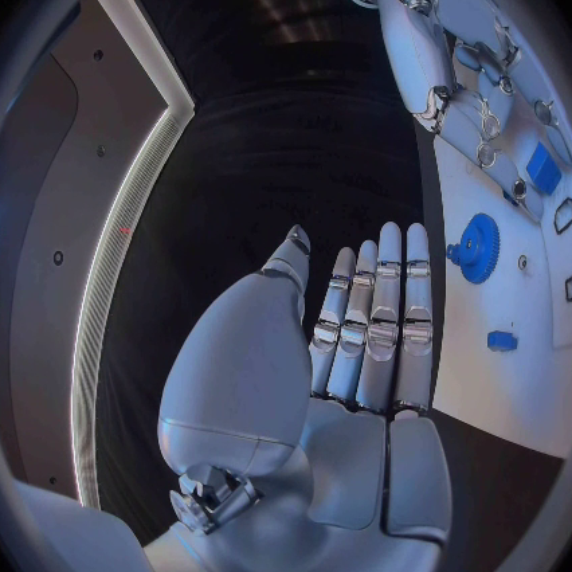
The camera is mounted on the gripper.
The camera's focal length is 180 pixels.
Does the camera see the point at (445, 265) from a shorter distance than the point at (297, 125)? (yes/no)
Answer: Yes.
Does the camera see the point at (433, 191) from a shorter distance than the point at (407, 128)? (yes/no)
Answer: Yes.
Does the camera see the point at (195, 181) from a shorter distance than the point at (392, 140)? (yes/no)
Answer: No.
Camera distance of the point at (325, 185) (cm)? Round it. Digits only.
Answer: 63
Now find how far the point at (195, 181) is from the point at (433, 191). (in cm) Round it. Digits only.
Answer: 99
